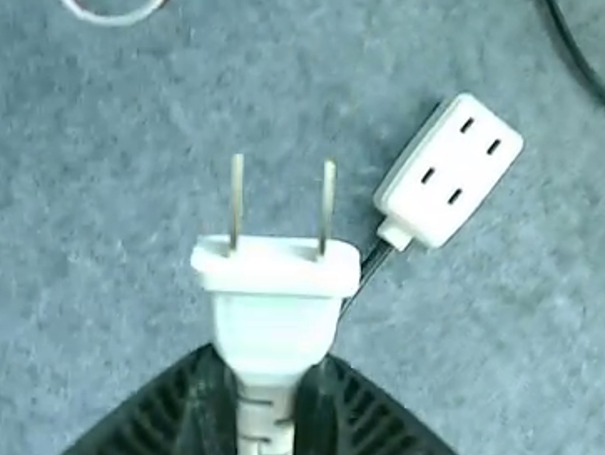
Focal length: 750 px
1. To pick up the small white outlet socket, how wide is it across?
approximately 0.032 m
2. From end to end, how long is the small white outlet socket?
approximately 0.056 m
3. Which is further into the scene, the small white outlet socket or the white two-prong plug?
the small white outlet socket
